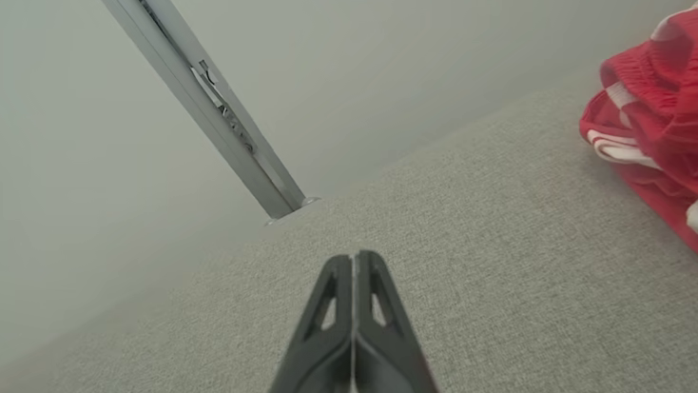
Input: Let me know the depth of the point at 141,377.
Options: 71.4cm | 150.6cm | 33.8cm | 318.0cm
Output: 33.8cm
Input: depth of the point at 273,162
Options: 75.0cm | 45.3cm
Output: 75.0cm
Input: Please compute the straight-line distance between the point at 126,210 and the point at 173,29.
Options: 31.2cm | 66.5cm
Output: 31.2cm
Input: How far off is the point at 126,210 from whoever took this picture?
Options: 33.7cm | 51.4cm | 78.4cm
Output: 78.4cm
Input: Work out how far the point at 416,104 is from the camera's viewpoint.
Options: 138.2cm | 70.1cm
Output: 70.1cm
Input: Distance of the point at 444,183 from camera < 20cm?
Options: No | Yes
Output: No
